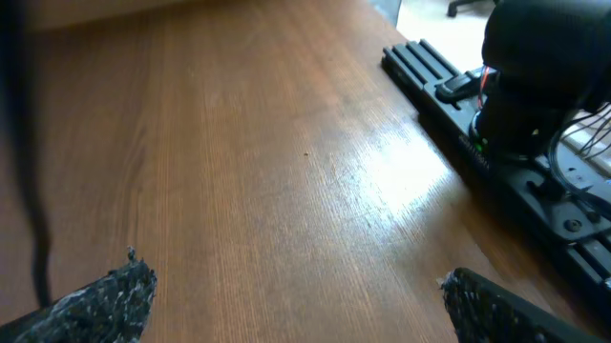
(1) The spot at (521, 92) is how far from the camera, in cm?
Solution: 22.8 centimeters
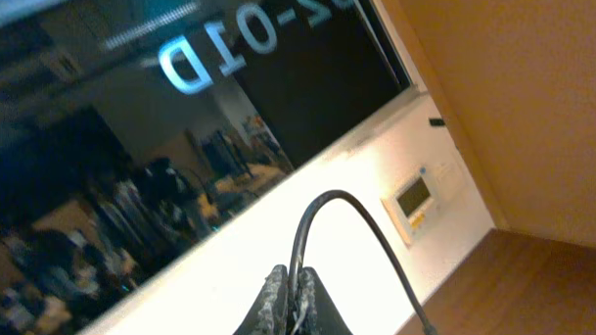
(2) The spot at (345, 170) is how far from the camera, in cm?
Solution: 60.8 centimeters
